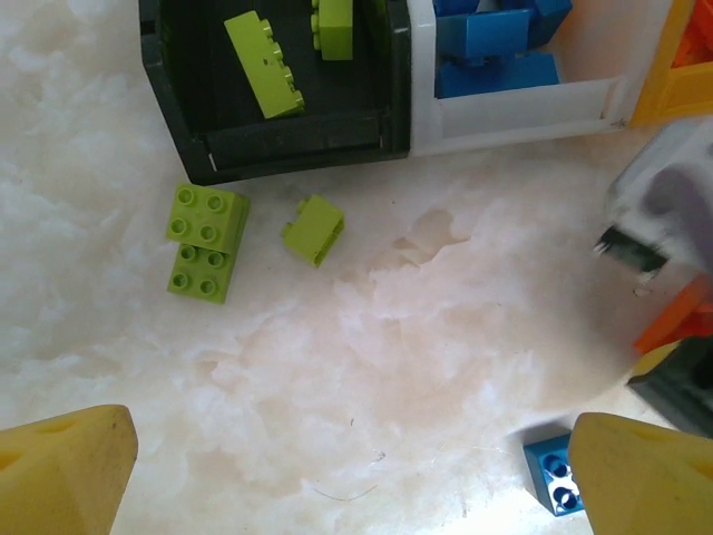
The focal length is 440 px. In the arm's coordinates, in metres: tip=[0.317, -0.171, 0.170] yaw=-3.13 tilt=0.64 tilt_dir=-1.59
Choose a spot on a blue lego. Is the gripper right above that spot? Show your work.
Blue lego: at (533, 69)
Where the gripper would land: (344, 381)
Error right in the picture: about 0.100 m
Error up in the picture: about 0.169 m
Picture right, in the arm's axes = (cos(yaw), sin(yaw)) = (cos(-3.13), sin(-3.13)) = (-1.000, -0.012)
Picture up, in the arm's axes = (-sin(yaw), cos(yaw)) = (0.012, -1.000)
Move = error right * picture right + error up * picture up = 0.100 * (-1.000, -0.012) + 0.169 * (0.012, -1.000) = (-0.098, -0.170) m
New position = tip + move = (0.317, -0.171) + (-0.098, -0.170) = (0.219, -0.341) m
Length of the move = sqrt((-0.098)^2 + (-0.170)^2) = 0.196 m
Lined up (within 0.02 m)? 0.196 >= 0.02, so no
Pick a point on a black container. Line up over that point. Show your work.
Black container: at (354, 122)
Where the gripper would land: (344, 381)
Error right in the picture: about 0.003 m
Error up in the picture: about 0.132 m
Picture right, in the arm's axes = (cos(yaw), sin(yaw)) = (cos(-3.13), sin(-3.13)) = (-1.000, -0.012)
Picture up, in the arm's axes = (-sin(yaw), cos(yaw)) = (0.012, -1.000)
Move = error right * picture right + error up * picture up = 0.003 * (-1.000, -0.012) + 0.132 * (0.012, -1.000) = (-0.001, -0.132) m
New position = tip + move = (0.317, -0.171) + (-0.001, -0.132) = (0.316, -0.303) m
Length of the move = sqrt((-0.001)^2 + (-0.132)^2) = 0.132 m
Lined up before the move (within 0.02 m)? 0.132 >= 0.02, so no
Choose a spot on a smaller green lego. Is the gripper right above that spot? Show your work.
Smaller green lego: at (310, 236)
Where the gripper would land: (344, 381)
Error right in the picture: about -0.020 m
Error up in the picture: about 0.075 m
Picture right, in the arm's axes = (cos(yaw), sin(yaw)) = (cos(-3.13), sin(-3.13)) = (-1.000, -0.012)
Picture up, in the arm's axes = (-sin(yaw), cos(yaw)) = (0.012, -1.000)
Move = error right * picture right + error up * picture up = -0.020 * (-1.000, -0.012) + 0.075 * (0.012, -1.000) = (0.021, -0.075) m
New position = tip + move = (0.317, -0.171) + (0.021, -0.075) = (0.338, -0.246) m
Length of the move = sqrt(0.021^2 + (-0.075)^2) = 0.078 m
Lined up (within 0.02 m)? 0.078 >= 0.02, so no
